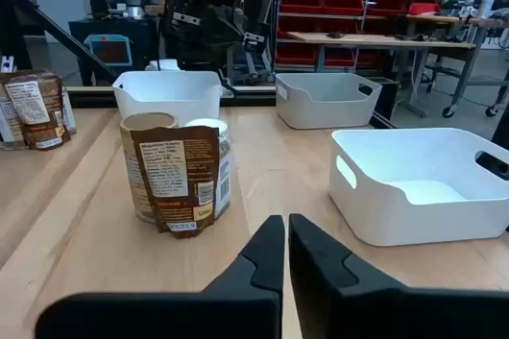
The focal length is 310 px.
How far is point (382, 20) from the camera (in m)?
4.277
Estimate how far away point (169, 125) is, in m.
0.324
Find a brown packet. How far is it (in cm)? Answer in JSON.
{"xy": [178, 152], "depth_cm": 29.4}
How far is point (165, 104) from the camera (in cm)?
56.3
